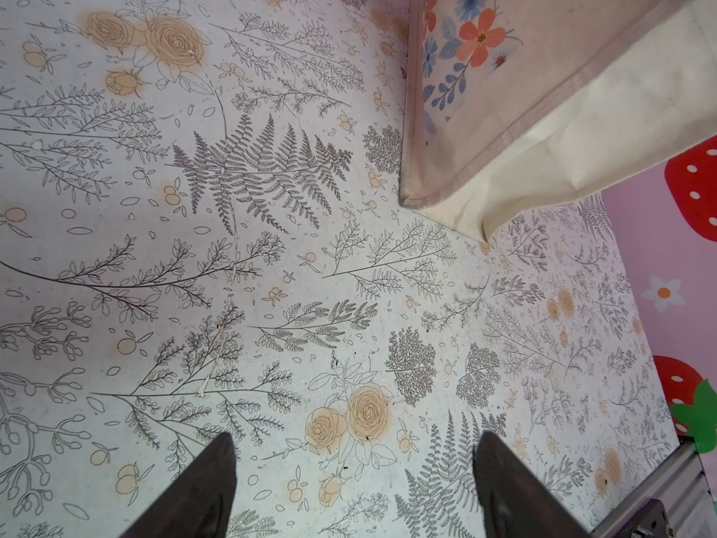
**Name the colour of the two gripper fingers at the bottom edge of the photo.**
Black or dark grey

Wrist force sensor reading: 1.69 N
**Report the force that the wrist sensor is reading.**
The wrist force sensor reads 1.69 N.

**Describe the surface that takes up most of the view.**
It is a pale, flat surface printed with line drawings of ferns, sprigs and flowers.

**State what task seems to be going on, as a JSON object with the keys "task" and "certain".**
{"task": "possibly handling or moving the fabric item at the top right", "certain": false}

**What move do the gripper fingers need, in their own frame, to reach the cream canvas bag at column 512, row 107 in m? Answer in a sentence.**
Shift 0.117m right, 0.071m up and 0.213m forward.

